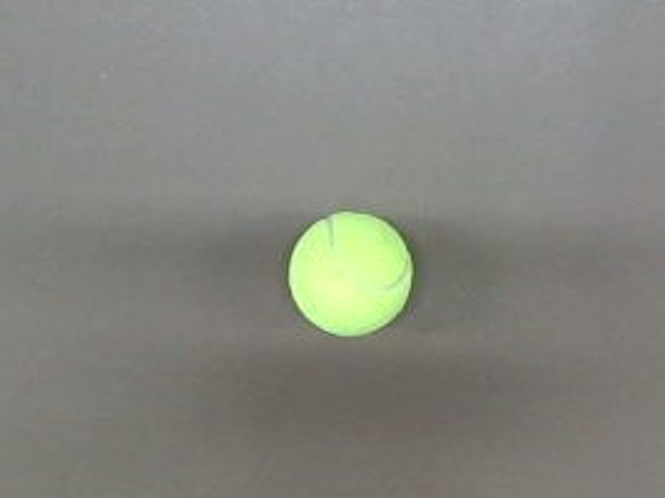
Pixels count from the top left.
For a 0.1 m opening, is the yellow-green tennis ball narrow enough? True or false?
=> True.
